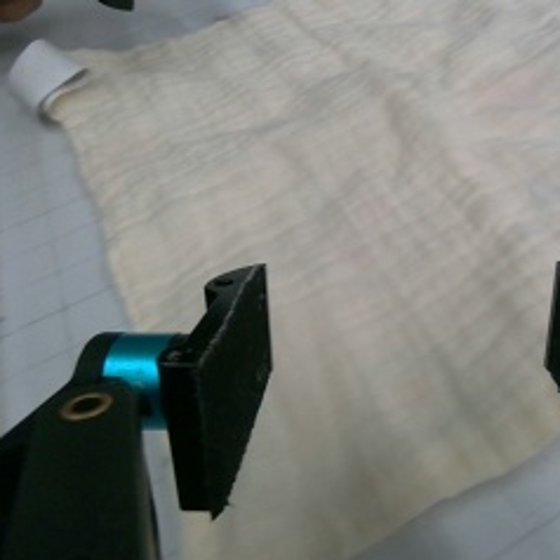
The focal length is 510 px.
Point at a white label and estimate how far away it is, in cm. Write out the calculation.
Location: (48, 71)
Edge pixels: (22, 100), (67, 55)
Apparent span = sqrt((67 - 22)^2 + (100 - 55)^2) = 64 px
Real span ≈ 3.3 cm
Distance = focal length * real span / apparent span = 510 * 3.3 / 64 = 26.3 cm
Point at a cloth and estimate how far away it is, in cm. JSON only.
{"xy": [448, 177], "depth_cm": 19.7}
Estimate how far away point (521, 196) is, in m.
0.186
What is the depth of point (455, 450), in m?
0.133
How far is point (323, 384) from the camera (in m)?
0.150
